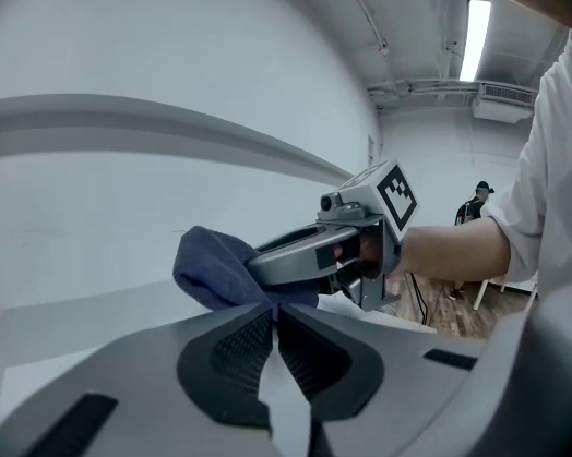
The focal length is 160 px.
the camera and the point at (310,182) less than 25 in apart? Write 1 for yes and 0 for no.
0
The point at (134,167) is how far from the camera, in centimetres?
Close to 49.3 cm.
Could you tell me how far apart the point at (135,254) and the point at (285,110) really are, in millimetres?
The distance is about 1088 mm.
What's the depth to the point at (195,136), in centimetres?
Roughly 65.9 cm from the viewpoint.
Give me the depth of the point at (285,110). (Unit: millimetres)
I'd say 856 mm.
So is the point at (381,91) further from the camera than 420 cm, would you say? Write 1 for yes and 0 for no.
0
